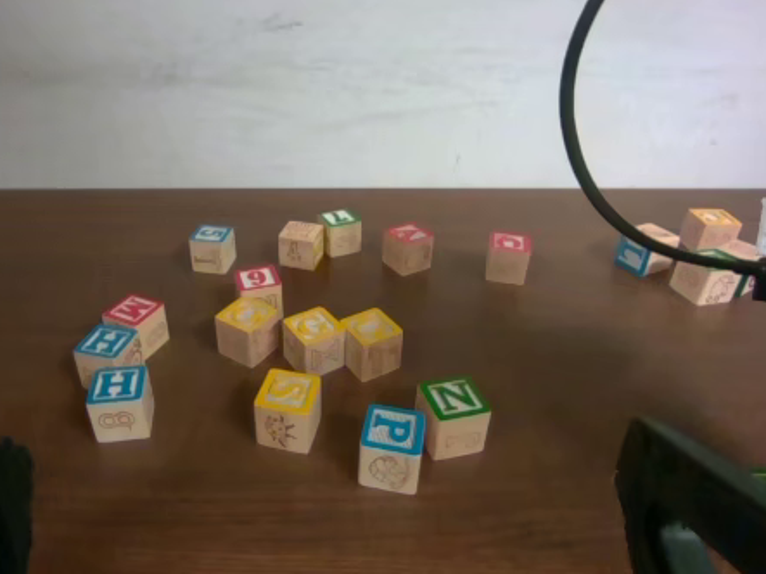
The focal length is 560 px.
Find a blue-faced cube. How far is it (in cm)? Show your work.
Location: (120, 393)
Edge pixels: (116, 369), (123, 440)
Span in the image = √((123 - 116)² + (440 - 369)²) = 71 px
Physical span ≈ 3.9 cm
Depth = focal length × physical span / span in the image = 560 × 3.9 / 71 = 30.8 cm
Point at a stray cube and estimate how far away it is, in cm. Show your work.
Location: (393, 441)
Edge pixels: (385, 490), (397, 408)
Span in the image = √((397 - 385)² + (490 - 408)²) = 83 px
Physical span ≈ 4.1 cm
Depth = focal length × physical span / span in the image = 560 × 4.1 / 83 = 27.7 cm
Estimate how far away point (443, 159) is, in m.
0.61
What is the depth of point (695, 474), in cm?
7.2
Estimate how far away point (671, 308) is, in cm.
42.0
